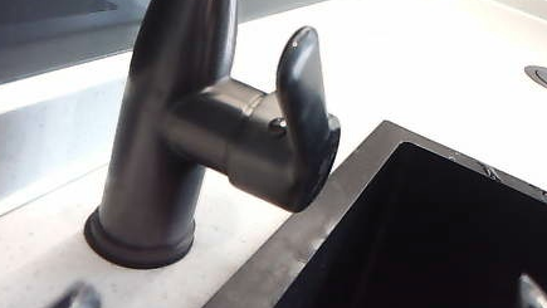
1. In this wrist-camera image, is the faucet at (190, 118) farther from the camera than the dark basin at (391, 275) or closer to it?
closer
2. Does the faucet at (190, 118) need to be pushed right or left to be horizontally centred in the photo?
right
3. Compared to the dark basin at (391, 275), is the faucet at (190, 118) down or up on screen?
up
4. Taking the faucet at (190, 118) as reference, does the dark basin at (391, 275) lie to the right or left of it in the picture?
right
